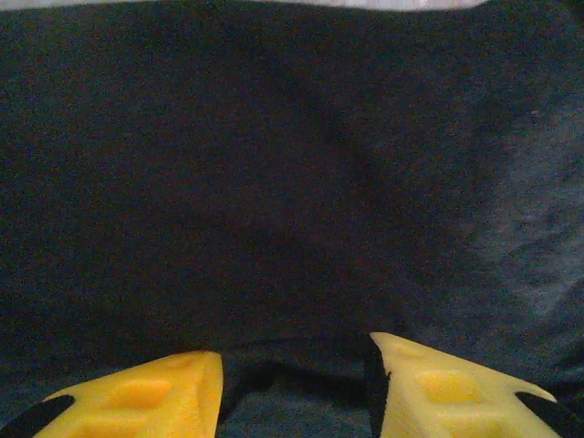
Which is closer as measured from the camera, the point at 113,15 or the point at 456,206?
the point at 113,15

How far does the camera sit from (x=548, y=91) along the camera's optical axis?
0.086 metres

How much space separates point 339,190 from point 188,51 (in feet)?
0.155

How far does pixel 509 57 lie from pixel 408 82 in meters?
0.024

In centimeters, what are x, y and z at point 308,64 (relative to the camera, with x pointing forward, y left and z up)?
(7.9, -0.5, 3.4)

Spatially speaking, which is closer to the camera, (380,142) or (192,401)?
(192,401)

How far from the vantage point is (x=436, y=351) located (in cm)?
8.0

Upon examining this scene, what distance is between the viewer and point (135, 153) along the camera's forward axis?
84 mm

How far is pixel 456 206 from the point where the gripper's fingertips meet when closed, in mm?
59

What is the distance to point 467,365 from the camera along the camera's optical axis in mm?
73

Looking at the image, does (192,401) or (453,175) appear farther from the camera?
(453,175)

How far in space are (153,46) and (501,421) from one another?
95mm

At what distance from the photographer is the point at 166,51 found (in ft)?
0.248

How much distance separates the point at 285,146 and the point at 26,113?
0.058 m

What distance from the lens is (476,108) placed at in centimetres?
8.7

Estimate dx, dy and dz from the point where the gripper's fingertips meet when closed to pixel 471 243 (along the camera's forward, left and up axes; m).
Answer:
(0.008, -0.051, 0.028)

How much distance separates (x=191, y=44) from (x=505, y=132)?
7.8 cm

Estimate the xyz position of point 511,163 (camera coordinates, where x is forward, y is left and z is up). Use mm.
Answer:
(93, -59, 15)

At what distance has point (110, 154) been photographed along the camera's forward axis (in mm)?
84

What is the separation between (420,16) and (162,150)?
0.215 feet

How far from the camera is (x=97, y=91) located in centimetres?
7.7

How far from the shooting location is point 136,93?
0.078 metres

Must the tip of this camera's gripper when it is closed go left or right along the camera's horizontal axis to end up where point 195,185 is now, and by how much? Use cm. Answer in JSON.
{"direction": "left", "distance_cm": 2.4}

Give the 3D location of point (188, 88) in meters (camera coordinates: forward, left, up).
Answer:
(0.079, 0.022, 0.029)
